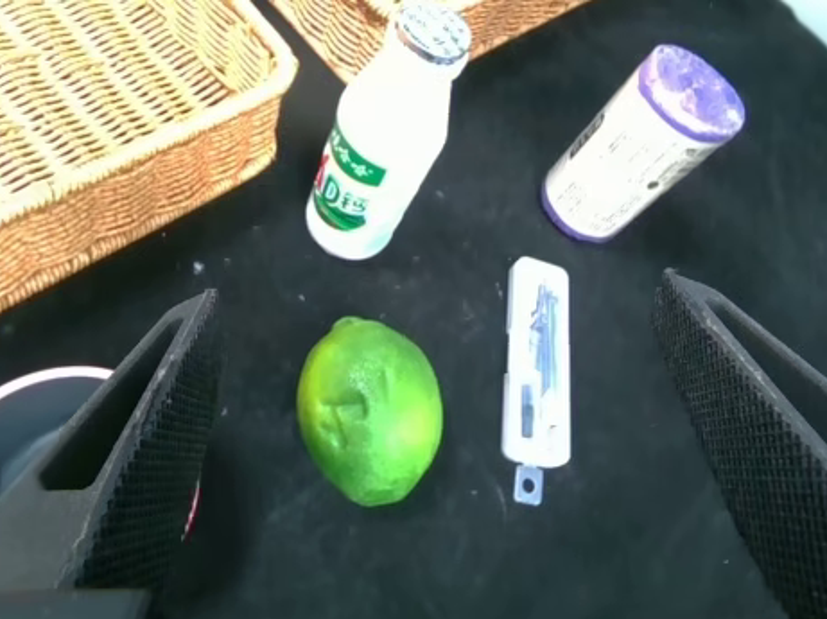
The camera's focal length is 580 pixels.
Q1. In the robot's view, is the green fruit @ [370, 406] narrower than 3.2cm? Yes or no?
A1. No.

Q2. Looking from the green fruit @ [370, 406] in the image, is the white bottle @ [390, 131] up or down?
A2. Up.

